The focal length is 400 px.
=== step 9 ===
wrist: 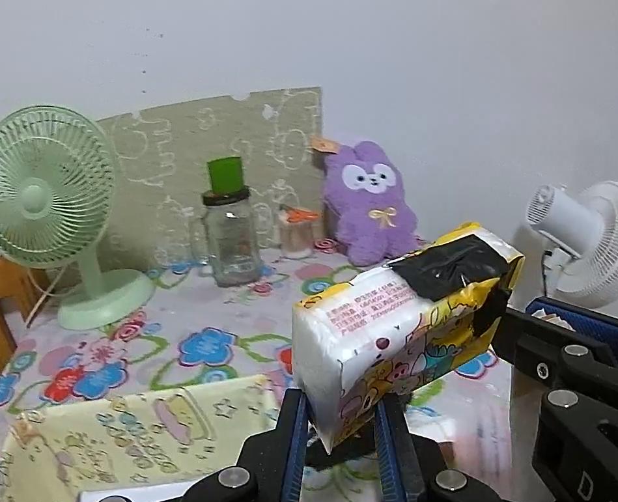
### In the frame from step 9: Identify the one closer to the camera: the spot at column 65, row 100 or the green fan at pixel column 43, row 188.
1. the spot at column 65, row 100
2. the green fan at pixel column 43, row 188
2

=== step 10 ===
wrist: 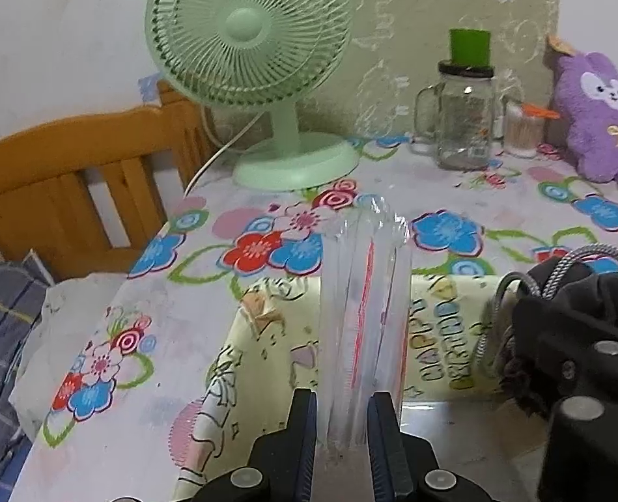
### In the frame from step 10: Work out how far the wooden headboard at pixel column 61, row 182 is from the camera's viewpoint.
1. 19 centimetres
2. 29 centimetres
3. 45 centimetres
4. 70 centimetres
4

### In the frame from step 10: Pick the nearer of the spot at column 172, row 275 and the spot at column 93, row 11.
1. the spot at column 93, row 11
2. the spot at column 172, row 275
2

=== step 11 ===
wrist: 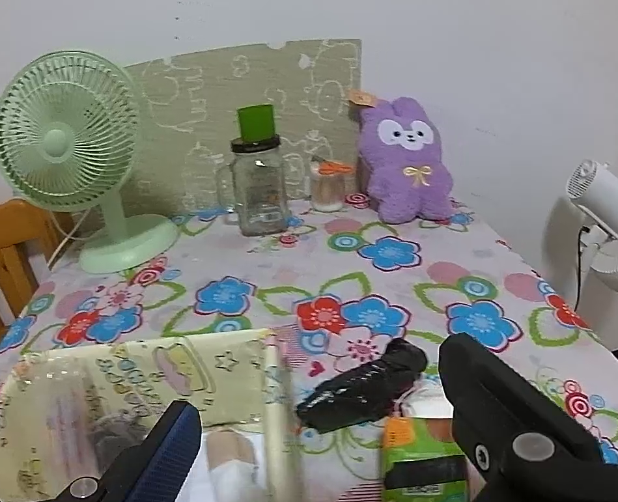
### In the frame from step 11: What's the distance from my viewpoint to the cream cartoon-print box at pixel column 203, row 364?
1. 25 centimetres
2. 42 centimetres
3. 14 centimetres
1

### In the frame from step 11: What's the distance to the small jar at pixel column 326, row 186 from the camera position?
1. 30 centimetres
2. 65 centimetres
2

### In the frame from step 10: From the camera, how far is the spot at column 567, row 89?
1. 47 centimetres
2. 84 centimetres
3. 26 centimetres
1

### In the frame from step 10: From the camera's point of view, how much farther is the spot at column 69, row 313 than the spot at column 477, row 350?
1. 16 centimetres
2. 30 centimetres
2

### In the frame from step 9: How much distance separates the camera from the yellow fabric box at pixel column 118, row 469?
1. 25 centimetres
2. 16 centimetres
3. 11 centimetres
1

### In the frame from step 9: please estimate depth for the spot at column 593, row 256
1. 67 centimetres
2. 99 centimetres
1

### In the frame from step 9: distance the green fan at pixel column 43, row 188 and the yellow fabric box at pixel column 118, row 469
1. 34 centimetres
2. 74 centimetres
1

